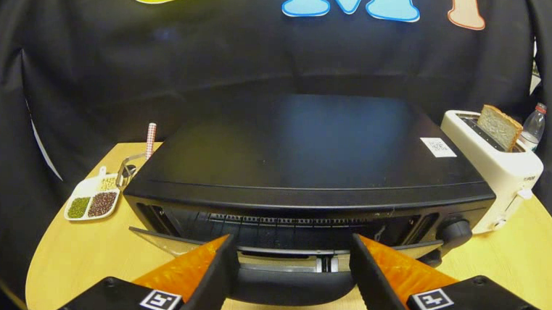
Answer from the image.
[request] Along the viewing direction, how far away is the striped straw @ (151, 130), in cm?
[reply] 33.5 cm.
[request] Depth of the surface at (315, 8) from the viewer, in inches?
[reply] Looks like 15.3 in.
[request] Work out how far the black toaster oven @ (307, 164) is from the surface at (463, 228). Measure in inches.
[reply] Estimated: 5.9 in.
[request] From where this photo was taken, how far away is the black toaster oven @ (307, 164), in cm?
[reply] The camera is 18.4 cm from the black toaster oven @ (307, 164).
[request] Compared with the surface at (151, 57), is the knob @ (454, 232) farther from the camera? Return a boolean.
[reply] False
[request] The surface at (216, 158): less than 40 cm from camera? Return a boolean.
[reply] True
